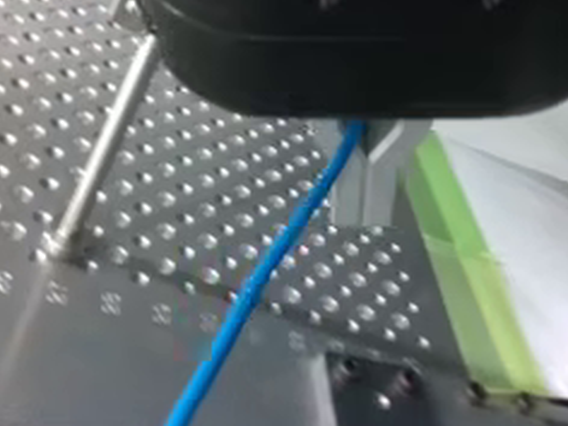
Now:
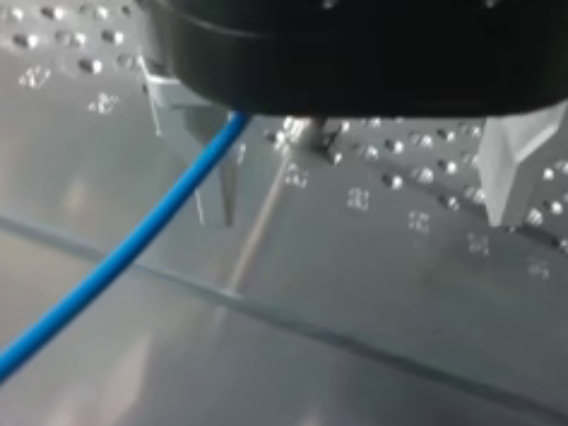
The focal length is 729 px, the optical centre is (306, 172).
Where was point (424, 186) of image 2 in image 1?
[166, 276]
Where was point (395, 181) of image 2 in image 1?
[142, 278]
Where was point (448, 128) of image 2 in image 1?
[186, 211]
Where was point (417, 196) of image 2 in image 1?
[161, 288]
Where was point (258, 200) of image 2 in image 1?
[25, 325]
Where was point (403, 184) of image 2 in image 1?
[149, 279]
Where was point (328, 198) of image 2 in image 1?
[85, 309]
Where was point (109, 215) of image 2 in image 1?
out of view
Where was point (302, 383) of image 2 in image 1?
out of view
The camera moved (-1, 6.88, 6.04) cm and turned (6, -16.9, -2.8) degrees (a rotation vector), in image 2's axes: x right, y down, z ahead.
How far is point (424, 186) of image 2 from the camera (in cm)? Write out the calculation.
Match in image 1: (166, 276)
Lens distortion: small
Without the rotation = (166, 276) rotated by (-6, 16.9, 2.8) degrees = (376, 352)
Disparity in y = 352 - 186 = 166 px
Pixels from centre = 352 - 172 = 180 px
Depth = (focal length * move down - pixels from centre * move ahead) / disparity = (729 * 6.88 - 180 * 6.04) / 166 = (5015.52 - 1087.2) / 166 = 3928.32 / 166 = 23.7 cm
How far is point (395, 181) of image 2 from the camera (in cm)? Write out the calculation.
Match in image 1: (142, 278)
Lens distortion: small
Without the rotation = (142, 278) rotated by (-6, 16.9, 2.8) degrees = (352, 352)
Disparity in y = 352 - 181 = 171 px
Pixels from centre = 352 - 172 = 180 px
Depth = (focal length * move down - pixels from centre * move ahead) / disparity = (729 * 6.88 - 180 * 6.04) / 171 = (5015.52 - 1087.2) / 171 = 3928.32 / 171 = 23.0 cm
